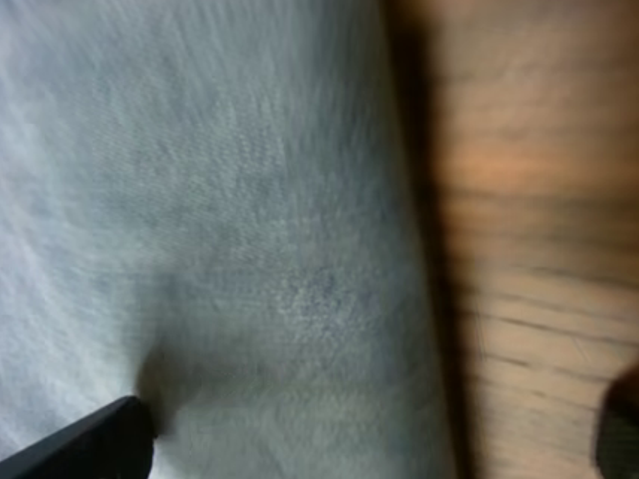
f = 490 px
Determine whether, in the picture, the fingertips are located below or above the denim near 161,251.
below
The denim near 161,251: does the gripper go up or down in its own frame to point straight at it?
up
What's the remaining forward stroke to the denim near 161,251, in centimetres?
3.0 centimetres
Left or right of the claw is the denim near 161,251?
left
